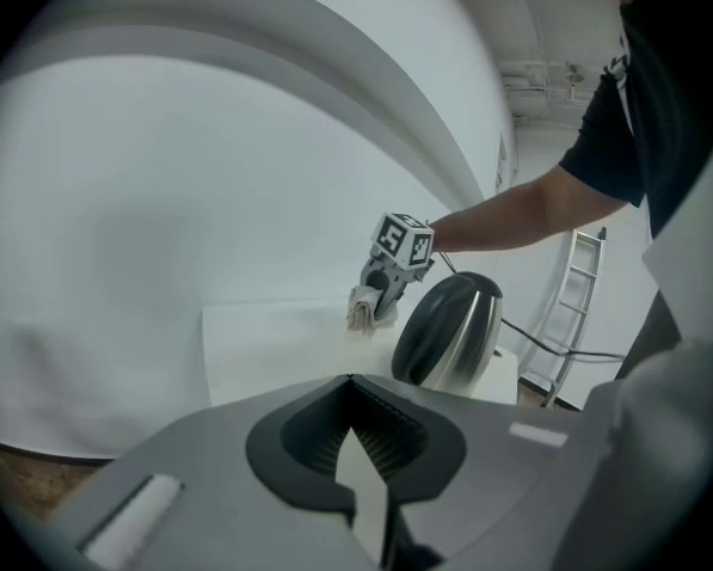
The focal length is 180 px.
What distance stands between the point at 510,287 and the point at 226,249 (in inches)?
93.07

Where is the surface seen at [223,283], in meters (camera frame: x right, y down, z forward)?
(-0.325, -0.006, 0.383)

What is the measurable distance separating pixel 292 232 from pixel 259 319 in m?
0.24

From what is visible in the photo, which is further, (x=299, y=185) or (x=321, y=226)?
(x=321, y=226)

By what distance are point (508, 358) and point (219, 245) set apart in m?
0.89

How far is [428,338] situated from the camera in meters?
0.21

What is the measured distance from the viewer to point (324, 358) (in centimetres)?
31.7

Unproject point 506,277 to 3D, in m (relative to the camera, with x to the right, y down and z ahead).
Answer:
(1.656, -0.096, 1.659)

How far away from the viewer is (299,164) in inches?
15.57

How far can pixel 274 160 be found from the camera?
354 millimetres

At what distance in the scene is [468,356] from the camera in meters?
0.21

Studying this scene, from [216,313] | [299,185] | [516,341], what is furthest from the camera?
[516,341]

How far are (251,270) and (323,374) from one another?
1.042 ft

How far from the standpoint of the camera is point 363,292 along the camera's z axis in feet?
1.08

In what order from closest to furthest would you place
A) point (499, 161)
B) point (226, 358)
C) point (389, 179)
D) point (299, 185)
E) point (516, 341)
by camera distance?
1. point (226, 358)
2. point (299, 185)
3. point (389, 179)
4. point (499, 161)
5. point (516, 341)

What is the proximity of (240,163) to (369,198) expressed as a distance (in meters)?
0.40

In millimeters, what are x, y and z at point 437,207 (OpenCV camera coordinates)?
(442, -428, 896)

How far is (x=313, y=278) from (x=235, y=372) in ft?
1.21

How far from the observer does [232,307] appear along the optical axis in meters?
0.39

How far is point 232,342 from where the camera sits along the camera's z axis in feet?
0.93

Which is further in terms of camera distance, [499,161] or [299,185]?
[499,161]

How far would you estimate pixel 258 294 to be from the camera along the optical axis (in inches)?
17.92

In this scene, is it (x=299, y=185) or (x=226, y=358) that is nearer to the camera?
(x=226, y=358)
